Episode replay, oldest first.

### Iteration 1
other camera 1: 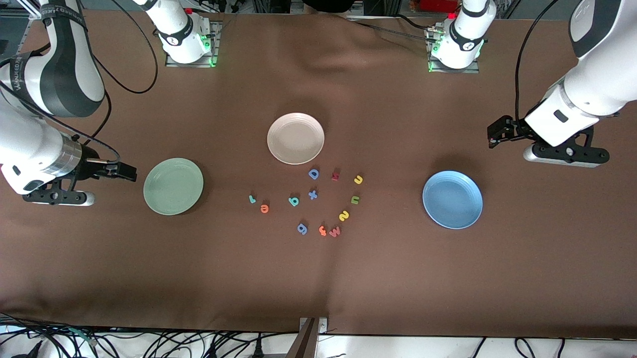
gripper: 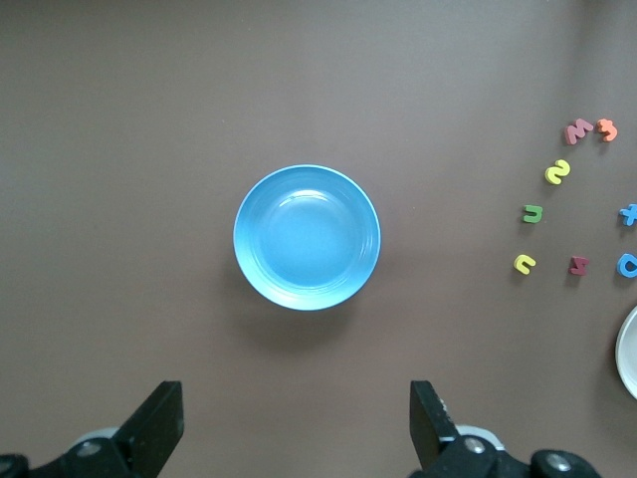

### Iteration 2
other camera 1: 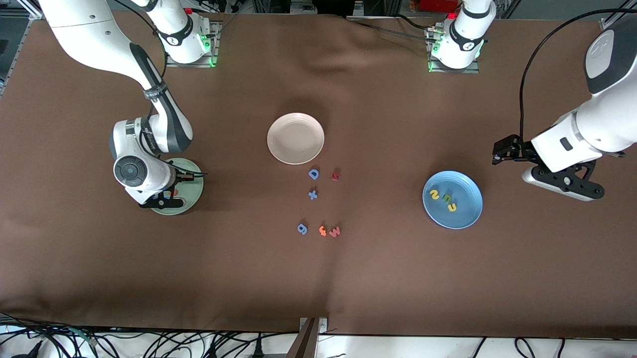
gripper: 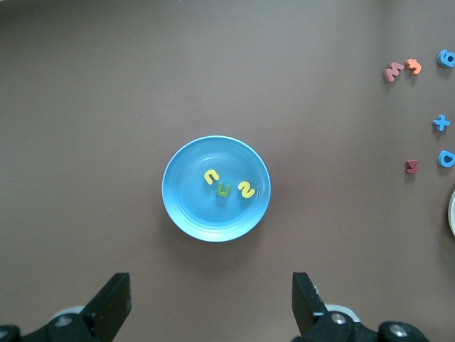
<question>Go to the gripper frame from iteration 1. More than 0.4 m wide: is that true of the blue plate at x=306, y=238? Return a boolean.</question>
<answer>false</answer>
